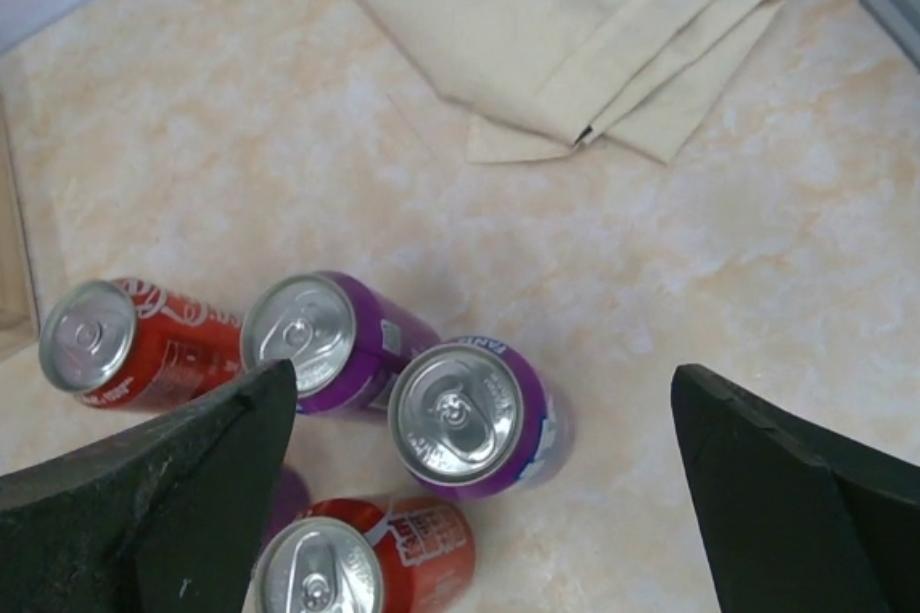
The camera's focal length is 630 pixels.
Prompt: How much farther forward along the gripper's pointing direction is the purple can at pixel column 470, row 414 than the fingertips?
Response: approx. 4 cm

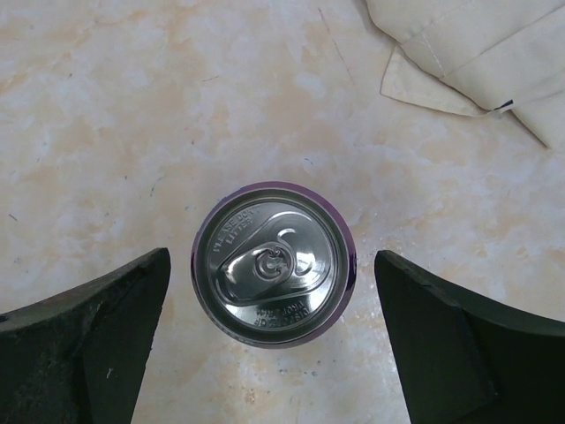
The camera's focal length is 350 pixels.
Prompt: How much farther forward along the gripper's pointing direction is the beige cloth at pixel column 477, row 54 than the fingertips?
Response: approx. 14 cm

